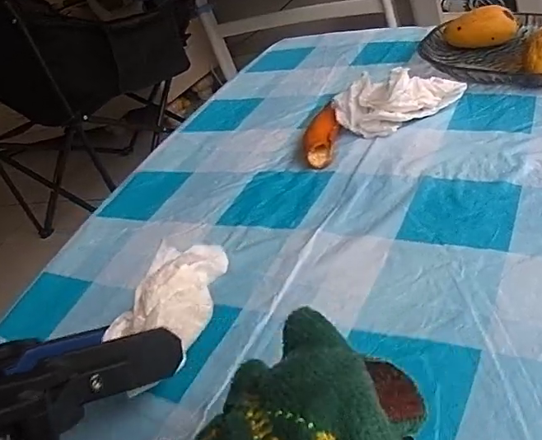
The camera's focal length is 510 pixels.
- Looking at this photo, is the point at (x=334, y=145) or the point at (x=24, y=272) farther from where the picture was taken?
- the point at (x=24, y=272)
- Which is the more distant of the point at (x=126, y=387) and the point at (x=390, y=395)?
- the point at (x=126, y=387)
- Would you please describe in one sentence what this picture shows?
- A black gripper is next to a crumpled tissue on a table with a checked cloth, along with a green plush object, an orange carrot-like item, another tissue and a dish of yellow-orange fruit, with a folding chair beside the table.
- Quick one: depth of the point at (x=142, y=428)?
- 18.7 cm
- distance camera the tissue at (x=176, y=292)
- 18.4 cm
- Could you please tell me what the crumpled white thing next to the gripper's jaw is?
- It looks like a crumpled tissue.
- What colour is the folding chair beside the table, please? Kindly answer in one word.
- Black
